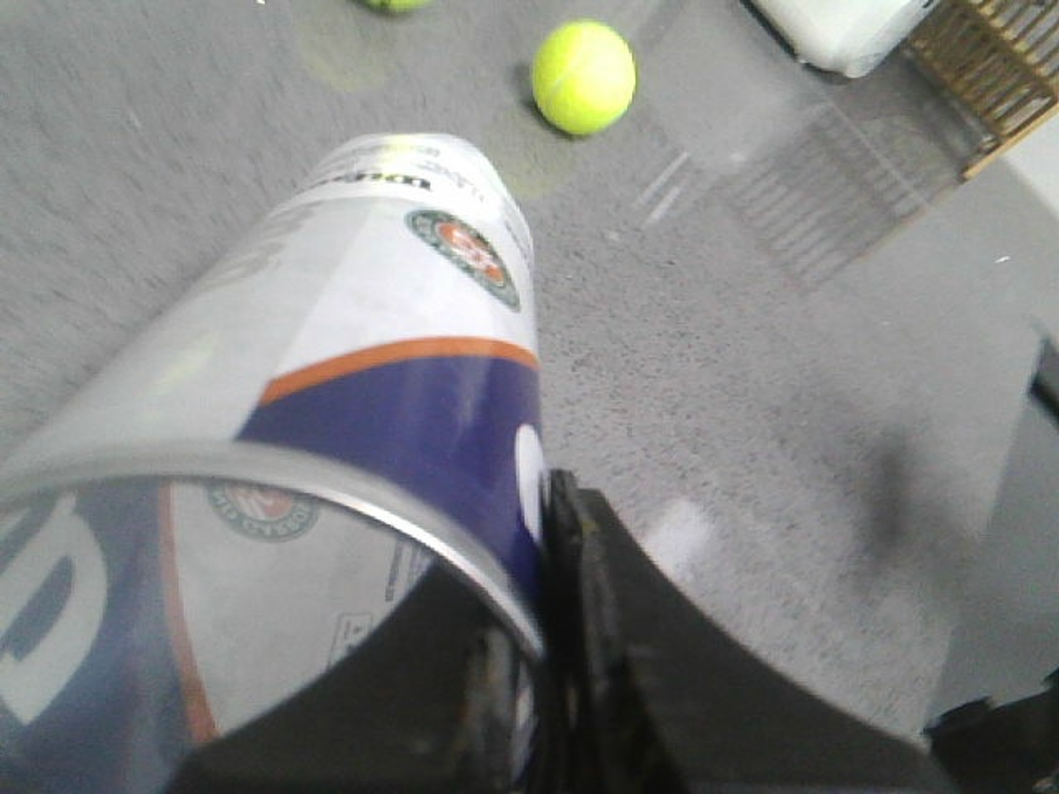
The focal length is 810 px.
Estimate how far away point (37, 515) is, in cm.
12.4
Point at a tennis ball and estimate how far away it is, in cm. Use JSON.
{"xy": [583, 65], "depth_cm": 49.9}
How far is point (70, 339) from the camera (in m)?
0.28
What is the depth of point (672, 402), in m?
0.45
